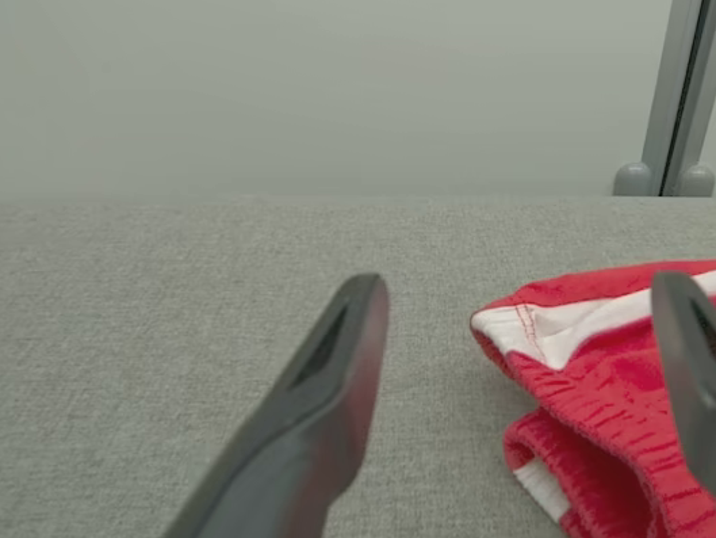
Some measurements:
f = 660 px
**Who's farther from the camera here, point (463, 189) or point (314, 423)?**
point (463, 189)

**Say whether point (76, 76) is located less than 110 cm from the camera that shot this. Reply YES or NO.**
YES

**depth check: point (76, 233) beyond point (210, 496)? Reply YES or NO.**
YES

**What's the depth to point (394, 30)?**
63.8 cm

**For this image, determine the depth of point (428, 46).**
64.2 cm

